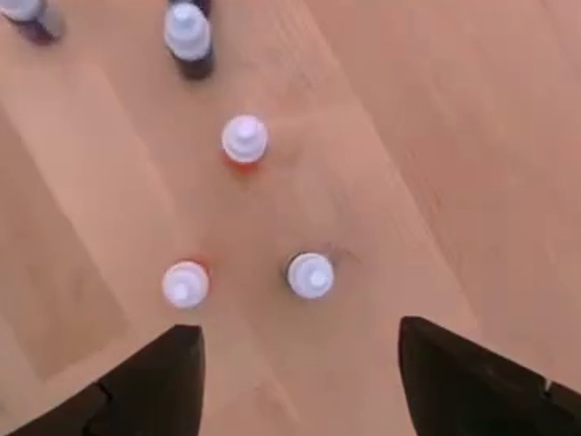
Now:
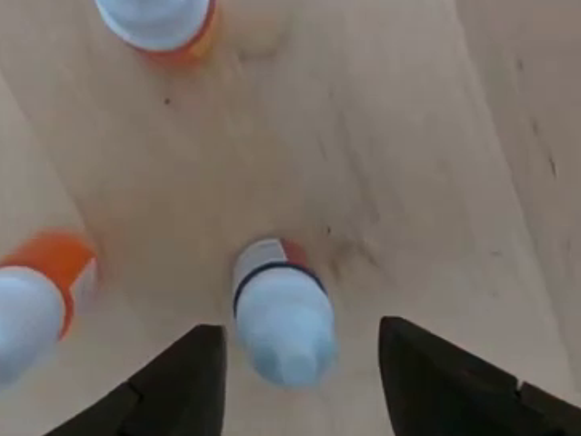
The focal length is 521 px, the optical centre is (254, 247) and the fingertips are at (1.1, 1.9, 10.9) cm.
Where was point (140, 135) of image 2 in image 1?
[231, 204]
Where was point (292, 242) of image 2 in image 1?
[312, 251]
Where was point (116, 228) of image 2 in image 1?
[221, 252]
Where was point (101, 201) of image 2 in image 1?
[212, 238]
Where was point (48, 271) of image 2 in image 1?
[199, 265]
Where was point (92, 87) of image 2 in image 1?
[208, 183]
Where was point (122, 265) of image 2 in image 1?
[225, 269]
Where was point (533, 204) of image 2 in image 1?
[435, 224]
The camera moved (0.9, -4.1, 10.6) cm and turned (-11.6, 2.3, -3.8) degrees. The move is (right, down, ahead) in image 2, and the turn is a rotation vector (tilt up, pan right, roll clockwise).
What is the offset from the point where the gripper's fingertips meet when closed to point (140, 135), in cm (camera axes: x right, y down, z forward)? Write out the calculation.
In image 1: (231, 204)
Lens distortion: small
Without the rotation = (231, 204) rotated by (11.6, -2.3, 3.8) degrees = (215, 92)
Parallax in x = 215 − 140 = 75 px
Pixels from centre = 215 − 254 = -39 px
Depth = (focal length × move right − pixels from centre × move ahead) / parallax = (521 × 0.9 − (-39) × 10.6) / 75 = (468.9 − (-413.4)) / 75 = 882.3 / 75 = 11.8 cm
Right of the camera = (x − centre x) × depth / focal length = (140 − 254) × 11.8 / 521 = -2.6 cm
Down from the camera = (y − centre y) × depth / focal length = (135 − 247) × 11.8 / 521 = -2.5 cm
Offset = (right, down, depth) − fingertips = (-2.6, -2.5, 11.8) − (1.1, 1.9, 10.9) = (-3.7, -4.4, 0.9) cm
If I closed now, would that point be between the fingertips? no
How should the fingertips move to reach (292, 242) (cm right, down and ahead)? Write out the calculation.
In image 1: (312, 251)
Lens distortion: small
Without the rotation = (312, 251) rotated by (11.6, -2.3, 3.8) degrees = (295, 148)
Parallax in y = 148 − 242 = -94 px
Pixels from centre = 148 − 247 = -99 px
Depth = (focal length × move down − pixels from centre × move ahead) / parallax = (521 × (-4.1) − (-99) × 10.6) / (-94) = (-2136.1 − (-1049.4)) / (-94) = -1086.7 / (-94) = 11.6 cm
Right of the camera = (x − centre x) × depth / focal length = (292 − 254) × 11.6 / 521 = 0.8 cm
Down from the camera = (y − centre y) × depth / focal length = (242 − 247) × 11.6 / 521 = -0.1 cm
Offset = (right, down, depth) − fingertips = (0.8, -0.1, 11.6) − (1.1, 1.9, 10.9) = (-0.3, -2.0, 0.7) cm
If I closed now, would that point be between the fingertips? maybe
